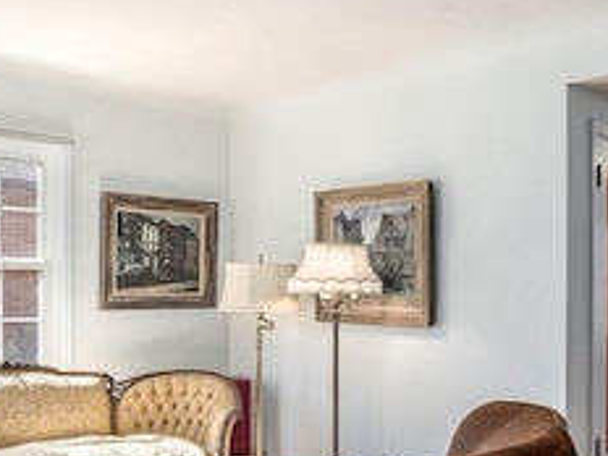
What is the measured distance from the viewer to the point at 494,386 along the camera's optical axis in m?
4.24

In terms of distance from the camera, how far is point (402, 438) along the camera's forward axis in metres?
4.71

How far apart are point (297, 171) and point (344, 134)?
0.46 metres

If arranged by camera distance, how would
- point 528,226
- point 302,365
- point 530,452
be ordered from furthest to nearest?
point 302,365 → point 528,226 → point 530,452

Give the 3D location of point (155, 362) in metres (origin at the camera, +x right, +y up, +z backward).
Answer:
(-0.94, -0.89, -5.44)

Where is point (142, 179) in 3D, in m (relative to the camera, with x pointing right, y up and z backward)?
(-1.01, 0.29, -5.48)

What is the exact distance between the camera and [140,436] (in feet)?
15.2

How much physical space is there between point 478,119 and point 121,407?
8.46 ft

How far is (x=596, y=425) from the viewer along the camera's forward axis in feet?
13.4

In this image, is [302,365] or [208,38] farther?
[302,365]

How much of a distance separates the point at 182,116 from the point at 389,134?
1.55m

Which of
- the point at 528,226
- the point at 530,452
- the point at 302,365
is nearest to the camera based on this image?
the point at 530,452

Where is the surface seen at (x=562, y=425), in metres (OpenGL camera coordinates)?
(0.49, -0.38, -1.51)

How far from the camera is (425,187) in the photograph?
4558 mm

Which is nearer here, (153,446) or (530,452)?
(530,452)

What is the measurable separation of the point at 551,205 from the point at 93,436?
2771 millimetres

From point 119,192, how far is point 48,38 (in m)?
1.25

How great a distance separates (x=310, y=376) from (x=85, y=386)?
4.45 feet

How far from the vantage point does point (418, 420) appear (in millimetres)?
4622

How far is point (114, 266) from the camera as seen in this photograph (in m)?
5.25

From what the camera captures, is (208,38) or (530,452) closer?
(530,452)

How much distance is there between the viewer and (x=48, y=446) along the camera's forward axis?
169 inches

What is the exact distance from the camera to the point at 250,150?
580 cm
